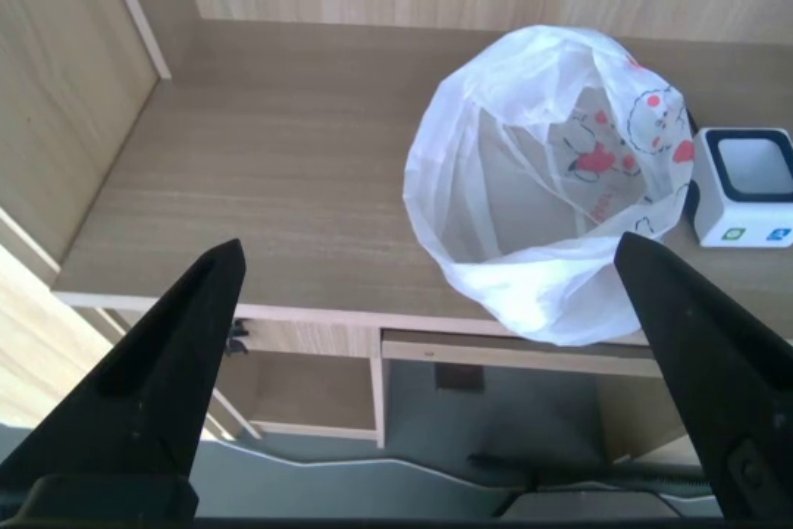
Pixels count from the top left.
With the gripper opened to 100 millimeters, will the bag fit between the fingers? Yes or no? No.
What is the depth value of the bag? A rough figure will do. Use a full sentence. The bag sits 530 millimeters from the camera.
